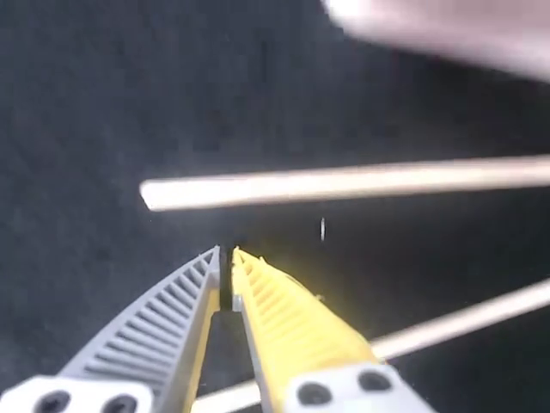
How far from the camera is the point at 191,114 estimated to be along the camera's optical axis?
0.427ft

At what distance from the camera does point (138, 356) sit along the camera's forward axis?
0.083m

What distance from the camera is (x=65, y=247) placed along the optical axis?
0.453ft

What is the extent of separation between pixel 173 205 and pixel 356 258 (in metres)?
0.068

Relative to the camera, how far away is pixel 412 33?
126 mm

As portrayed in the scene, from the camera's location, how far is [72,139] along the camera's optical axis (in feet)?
0.430

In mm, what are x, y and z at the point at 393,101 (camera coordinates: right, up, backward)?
(43, 33, -131)

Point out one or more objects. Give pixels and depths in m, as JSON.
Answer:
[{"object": "level chopstick", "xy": [344, 182], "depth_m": 0.135}, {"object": "slanted chopstick", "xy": [464, 320], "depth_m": 0.146}]

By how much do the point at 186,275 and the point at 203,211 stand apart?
0.098 ft

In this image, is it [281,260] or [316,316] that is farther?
[281,260]

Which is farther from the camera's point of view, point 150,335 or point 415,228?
point 415,228

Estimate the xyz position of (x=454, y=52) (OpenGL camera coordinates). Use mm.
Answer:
(62, 48, -128)

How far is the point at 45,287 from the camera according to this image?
140mm

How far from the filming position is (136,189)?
0.135 m

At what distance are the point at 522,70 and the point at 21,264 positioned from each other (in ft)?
0.602

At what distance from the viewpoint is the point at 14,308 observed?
14.1cm

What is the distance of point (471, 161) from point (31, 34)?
150 mm
